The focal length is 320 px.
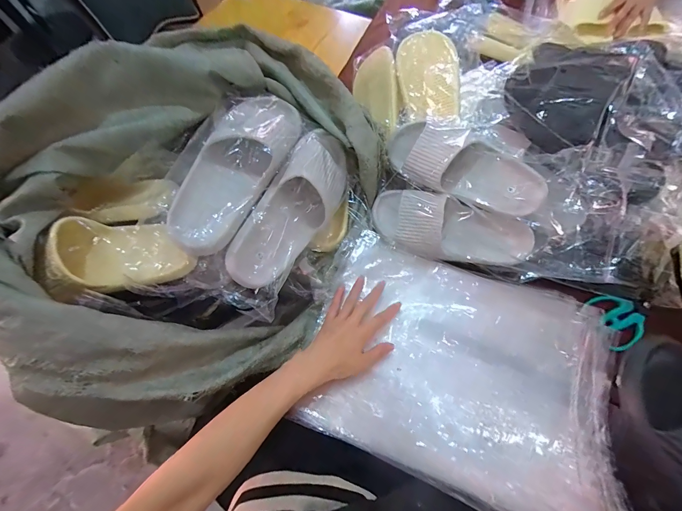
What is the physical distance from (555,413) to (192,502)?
0.461 meters

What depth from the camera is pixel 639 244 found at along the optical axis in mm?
501

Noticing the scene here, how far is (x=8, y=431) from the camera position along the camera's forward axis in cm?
103.5

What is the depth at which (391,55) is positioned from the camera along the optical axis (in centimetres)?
62.4

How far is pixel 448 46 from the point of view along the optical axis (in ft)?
1.857

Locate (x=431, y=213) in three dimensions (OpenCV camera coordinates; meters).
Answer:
(0.153, -0.070, 0.532)

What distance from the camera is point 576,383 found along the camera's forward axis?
0.457 metres

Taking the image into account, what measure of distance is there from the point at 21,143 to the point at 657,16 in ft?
4.304

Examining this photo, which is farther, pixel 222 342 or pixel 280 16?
pixel 280 16

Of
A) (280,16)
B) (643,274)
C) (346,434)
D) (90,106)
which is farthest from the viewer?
(280,16)

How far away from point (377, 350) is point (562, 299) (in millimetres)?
317

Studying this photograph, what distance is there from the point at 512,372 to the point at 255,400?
37.0cm

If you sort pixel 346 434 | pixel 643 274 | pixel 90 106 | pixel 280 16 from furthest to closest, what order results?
1. pixel 280 16
2. pixel 643 274
3. pixel 90 106
4. pixel 346 434

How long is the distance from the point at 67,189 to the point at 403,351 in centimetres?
54.1

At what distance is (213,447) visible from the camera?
13.27 inches

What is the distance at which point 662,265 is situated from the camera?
0.515m

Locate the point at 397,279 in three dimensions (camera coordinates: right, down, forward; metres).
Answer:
(0.095, 0.040, 0.533)

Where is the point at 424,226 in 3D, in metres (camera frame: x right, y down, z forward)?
(0.143, -0.049, 0.540)

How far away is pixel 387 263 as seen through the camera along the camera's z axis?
542mm

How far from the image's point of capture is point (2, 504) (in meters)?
0.966

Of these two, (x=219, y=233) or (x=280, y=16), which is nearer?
(x=219, y=233)

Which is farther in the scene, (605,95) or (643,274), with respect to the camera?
(643,274)

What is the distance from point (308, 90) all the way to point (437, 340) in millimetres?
475
